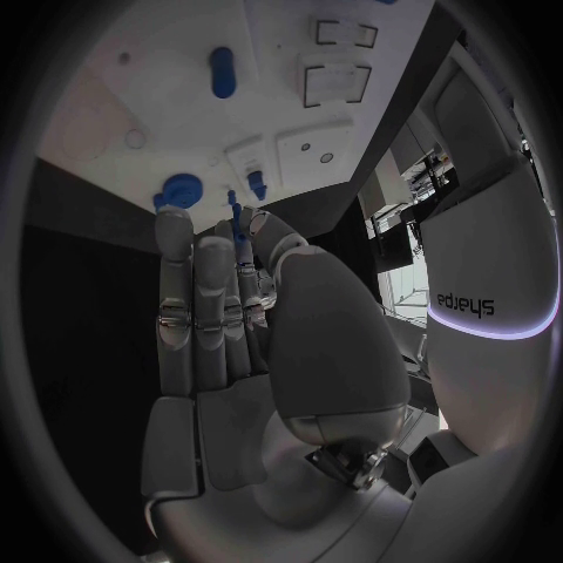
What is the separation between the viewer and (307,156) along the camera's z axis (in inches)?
8.30

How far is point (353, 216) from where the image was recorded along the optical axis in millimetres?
1349

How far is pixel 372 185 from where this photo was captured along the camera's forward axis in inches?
47.23

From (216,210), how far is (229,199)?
0.238ft

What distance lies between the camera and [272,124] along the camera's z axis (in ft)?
0.50

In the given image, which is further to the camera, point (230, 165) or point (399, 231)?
point (399, 231)

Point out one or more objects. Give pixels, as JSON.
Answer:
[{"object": "peg", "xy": [237, 216]}]

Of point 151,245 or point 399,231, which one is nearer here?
point 151,245

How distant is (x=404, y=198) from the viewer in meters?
1.15

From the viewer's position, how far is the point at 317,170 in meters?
0.25

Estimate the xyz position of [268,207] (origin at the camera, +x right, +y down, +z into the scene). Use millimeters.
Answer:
(-22, -131, 335)

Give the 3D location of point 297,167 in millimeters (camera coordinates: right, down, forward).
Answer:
(31, -148, 230)

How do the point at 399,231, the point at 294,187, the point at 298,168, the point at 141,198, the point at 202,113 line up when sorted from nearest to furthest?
the point at 202,113 < the point at 141,198 < the point at 298,168 < the point at 294,187 < the point at 399,231

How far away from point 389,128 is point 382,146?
0.04m

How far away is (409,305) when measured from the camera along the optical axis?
9.724 ft

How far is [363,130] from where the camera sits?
0.18m

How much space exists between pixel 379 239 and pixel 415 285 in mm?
2629

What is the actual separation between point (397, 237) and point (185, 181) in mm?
1705
